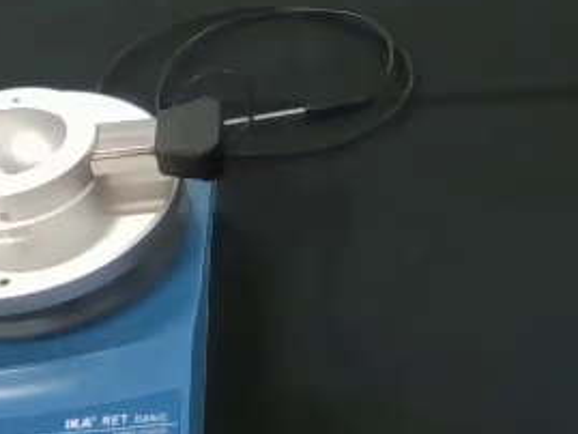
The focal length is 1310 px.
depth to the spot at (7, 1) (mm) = 901
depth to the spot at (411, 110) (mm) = 776
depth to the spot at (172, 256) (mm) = 622
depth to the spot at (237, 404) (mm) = 633
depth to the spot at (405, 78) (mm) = 799
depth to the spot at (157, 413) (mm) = 569
